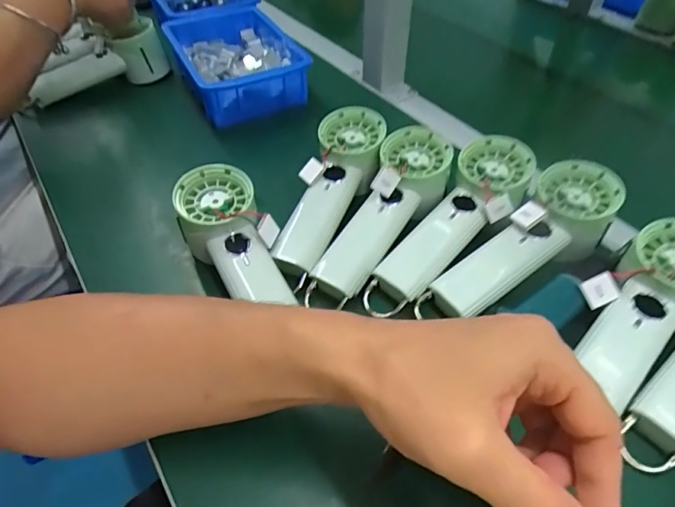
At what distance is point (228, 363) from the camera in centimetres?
21.8

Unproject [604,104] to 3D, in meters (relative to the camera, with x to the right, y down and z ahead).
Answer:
(0.500, -0.278, 0.834)

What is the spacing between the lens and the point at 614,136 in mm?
817

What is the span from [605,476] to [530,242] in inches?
7.85

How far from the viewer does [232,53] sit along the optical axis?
582 mm

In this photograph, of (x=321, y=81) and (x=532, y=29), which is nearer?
(x=321, y=81)

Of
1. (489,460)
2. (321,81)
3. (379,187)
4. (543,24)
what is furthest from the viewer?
(543,24)

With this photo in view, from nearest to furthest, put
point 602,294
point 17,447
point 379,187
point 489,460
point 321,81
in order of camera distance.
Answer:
point 489,460 → point 17,447 → point 602,294 → point 379,187 → point 321,81

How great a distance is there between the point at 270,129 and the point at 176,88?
0.145 m

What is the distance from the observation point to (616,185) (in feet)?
1.177

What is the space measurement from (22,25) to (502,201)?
465mm

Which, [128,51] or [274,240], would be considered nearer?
[274,240]

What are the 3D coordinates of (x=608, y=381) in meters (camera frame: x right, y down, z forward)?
(0.176, 0.083, 0.289)

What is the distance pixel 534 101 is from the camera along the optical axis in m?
0.923

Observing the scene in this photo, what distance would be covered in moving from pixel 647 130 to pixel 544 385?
0.774 metres

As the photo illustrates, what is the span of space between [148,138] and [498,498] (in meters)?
0.592

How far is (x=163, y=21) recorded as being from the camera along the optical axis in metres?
0.548

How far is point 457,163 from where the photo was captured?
38.3 centimetres

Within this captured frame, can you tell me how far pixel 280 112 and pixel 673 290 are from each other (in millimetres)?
441

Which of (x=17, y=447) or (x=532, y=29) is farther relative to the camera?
(x=532, y=29)

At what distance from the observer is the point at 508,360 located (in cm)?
17.9

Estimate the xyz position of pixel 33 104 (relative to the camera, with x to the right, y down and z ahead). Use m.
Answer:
(-0.374, -0.184, 0.549)

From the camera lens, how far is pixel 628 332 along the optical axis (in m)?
0.300
